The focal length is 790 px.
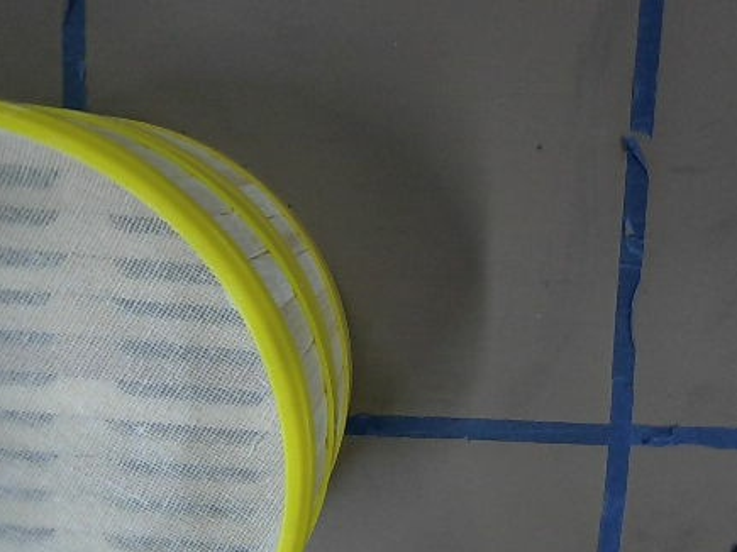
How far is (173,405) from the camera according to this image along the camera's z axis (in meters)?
0.303

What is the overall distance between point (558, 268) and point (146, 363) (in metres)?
0.202

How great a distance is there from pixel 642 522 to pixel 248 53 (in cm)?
31.3

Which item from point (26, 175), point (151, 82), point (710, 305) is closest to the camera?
point (26, 175)

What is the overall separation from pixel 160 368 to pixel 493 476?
0.626ft

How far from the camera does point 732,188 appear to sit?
1.227 feet

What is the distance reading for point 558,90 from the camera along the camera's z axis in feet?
1.247

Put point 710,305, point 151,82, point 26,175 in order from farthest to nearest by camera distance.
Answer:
point 151,82 → point 710,305 → point 26,175

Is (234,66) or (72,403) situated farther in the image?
(234,66)

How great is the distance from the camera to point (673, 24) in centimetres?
36.9

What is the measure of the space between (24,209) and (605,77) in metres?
0.263

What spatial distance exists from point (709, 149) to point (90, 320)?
0.948 ft

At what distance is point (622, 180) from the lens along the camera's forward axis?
1.248 feet

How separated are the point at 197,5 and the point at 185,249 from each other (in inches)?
6.38

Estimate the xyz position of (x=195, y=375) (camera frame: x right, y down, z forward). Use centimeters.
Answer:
(-6.5, 3.7, 30.1)

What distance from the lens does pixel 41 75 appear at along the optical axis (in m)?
0.413

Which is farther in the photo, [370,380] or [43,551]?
[370,380]

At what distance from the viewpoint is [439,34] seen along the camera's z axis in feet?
1.263

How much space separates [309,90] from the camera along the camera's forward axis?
397mm

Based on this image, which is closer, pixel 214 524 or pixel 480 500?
pixel 214 524

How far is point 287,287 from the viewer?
0.922ft

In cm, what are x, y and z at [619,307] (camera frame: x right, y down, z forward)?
(12.6, 1.6, 38.8)

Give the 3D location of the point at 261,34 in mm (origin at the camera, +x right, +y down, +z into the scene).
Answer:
(-53, -120, 397)
